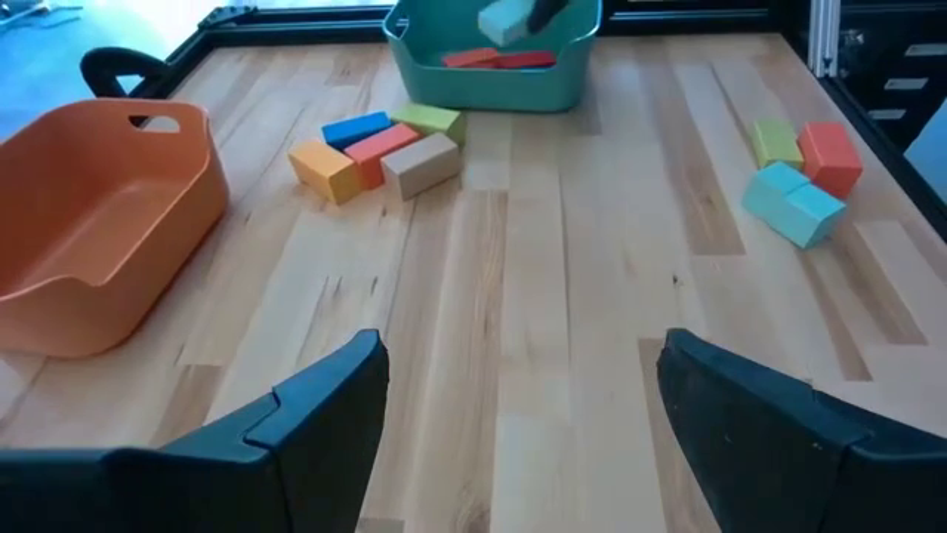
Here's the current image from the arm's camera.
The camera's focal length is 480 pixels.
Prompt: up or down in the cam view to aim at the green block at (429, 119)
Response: Up.

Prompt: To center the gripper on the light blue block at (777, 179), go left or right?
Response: Right.

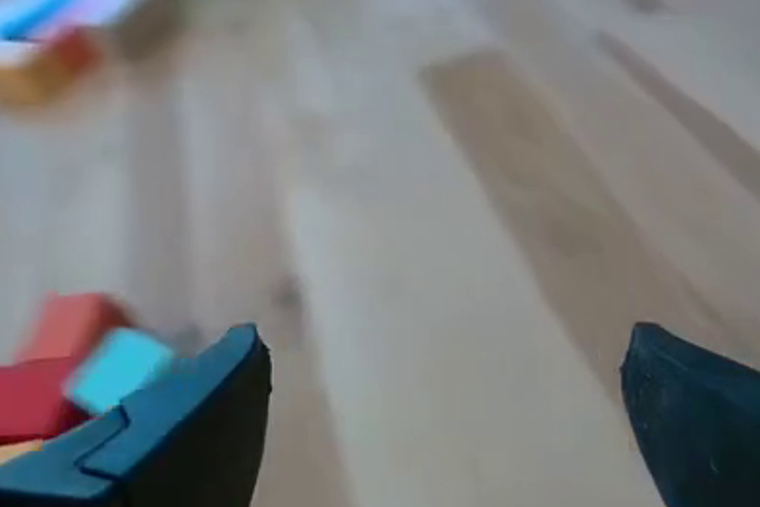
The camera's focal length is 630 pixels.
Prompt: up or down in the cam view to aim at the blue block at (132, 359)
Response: Down.

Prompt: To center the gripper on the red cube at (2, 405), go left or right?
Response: Left.

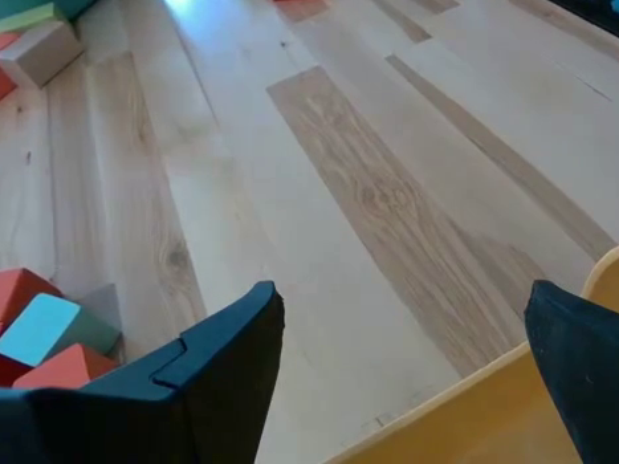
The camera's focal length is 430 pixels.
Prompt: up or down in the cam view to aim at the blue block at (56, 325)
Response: Down.

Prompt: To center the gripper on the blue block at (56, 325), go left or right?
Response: Left.

